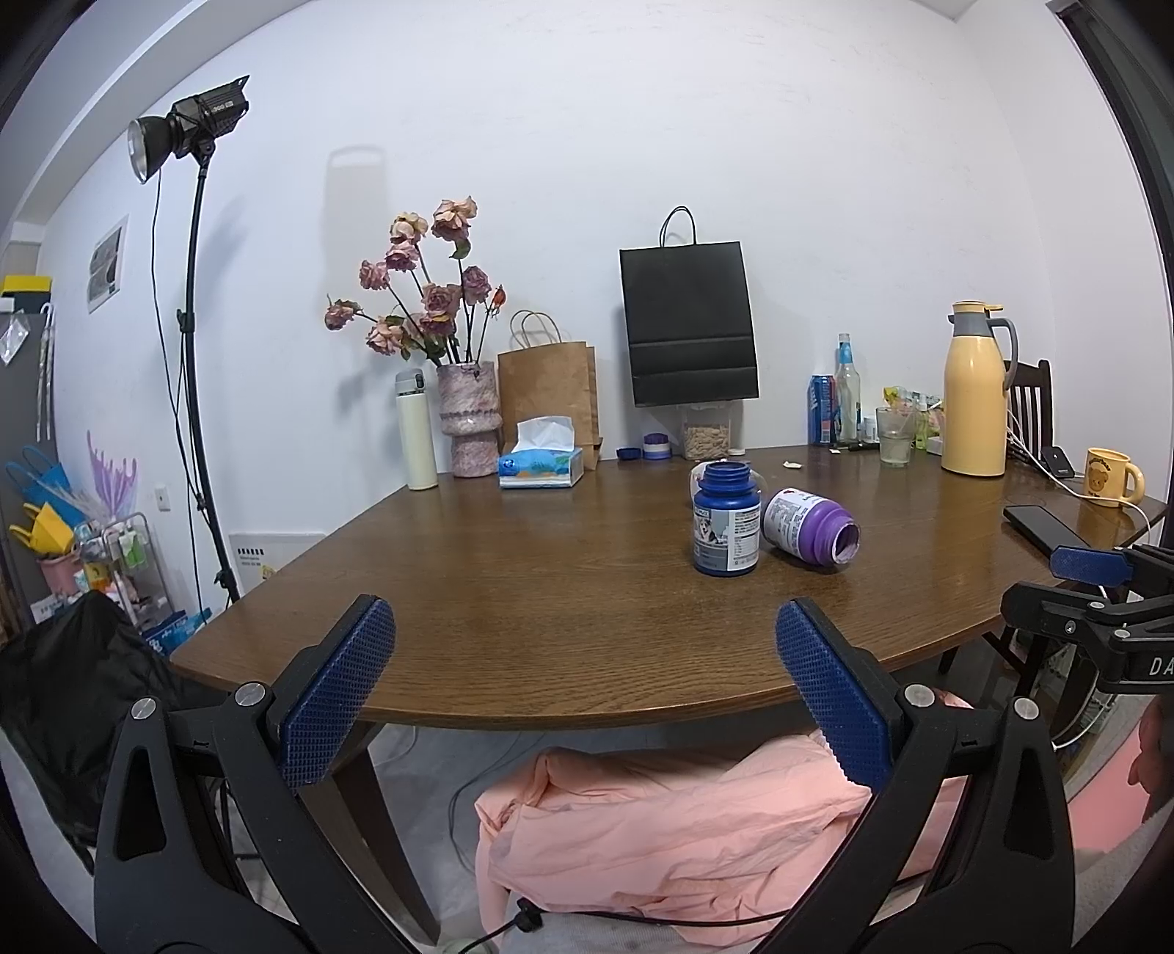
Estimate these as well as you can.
- If the camera faces along -z, as in OpenGL, which would have the larger z coordinate, the blue bottle seen at 727,505 or the yellow kettle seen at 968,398?
= the blue bottle
- Cutting the print down the middle and keeping only the right piece, would you still have most of the yellow kettle?
= yes
- If this photo were flipped left to right, would the yellow kettle appear to the right or left of the blue bottle seen at 727,505?
= left
